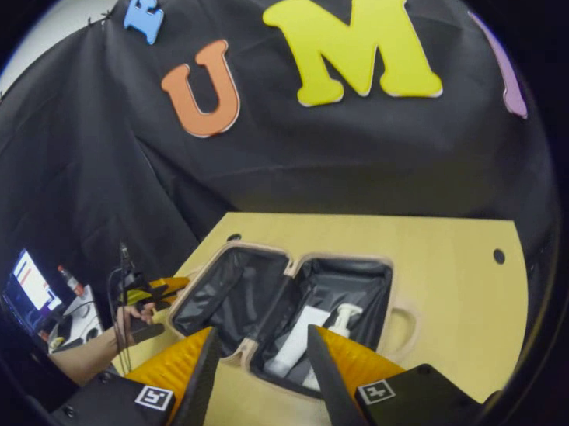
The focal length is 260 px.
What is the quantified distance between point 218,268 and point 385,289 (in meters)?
0.43

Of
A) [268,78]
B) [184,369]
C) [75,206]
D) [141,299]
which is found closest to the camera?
[184,369]

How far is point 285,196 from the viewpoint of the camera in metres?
0.84

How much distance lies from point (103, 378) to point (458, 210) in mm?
821

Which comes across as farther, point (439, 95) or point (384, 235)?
point (384, 235)

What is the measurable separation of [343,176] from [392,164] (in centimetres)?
14.9

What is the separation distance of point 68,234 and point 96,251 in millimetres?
161

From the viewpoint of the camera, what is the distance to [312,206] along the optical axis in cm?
83.0

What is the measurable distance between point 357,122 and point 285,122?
0.637 feet

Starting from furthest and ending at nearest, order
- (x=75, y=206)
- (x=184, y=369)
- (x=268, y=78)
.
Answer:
(x=75, y=206), (x=268, y=78), (x=184, y=369)

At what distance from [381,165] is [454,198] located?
0.803ft

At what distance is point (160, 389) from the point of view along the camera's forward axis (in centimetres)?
6.1

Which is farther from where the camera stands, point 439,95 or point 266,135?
point 266,135

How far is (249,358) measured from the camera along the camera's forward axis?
39.8 centimetres

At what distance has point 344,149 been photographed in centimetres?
66.3

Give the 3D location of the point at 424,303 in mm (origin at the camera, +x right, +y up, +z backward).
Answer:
(303, -200, -449)

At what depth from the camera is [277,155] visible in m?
0.75

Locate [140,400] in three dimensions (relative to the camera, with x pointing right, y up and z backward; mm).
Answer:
(-47, -71, -52)

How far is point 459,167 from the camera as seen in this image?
1.845ft

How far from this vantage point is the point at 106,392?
0.05 meters

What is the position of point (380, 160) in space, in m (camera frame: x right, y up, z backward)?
(0.259, 0.165, -0.643)

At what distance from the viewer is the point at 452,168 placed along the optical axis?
575 millimetres

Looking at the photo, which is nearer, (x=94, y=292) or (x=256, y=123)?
(x=256, y=123)
